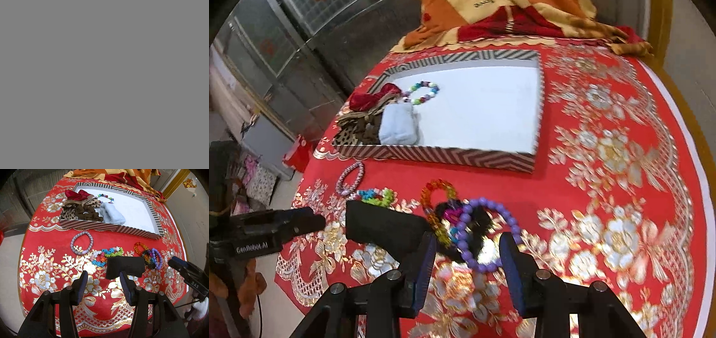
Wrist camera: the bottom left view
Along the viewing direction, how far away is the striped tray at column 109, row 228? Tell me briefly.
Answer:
It's 7.8 inches away.
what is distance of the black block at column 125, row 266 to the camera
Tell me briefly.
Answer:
Around 6.6 inches.
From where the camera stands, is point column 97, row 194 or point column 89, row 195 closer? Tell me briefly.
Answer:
Point column 89, row 195 sits closer.
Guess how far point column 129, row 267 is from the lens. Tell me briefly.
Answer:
Its depth is about 6.8 inches.
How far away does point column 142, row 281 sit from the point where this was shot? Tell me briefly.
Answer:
The camera is 7.7 inches from point column 142, row 281.
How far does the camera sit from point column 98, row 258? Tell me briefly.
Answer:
Close to 7.4 inches.
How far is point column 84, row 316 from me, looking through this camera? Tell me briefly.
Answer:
About 5.6 inches.
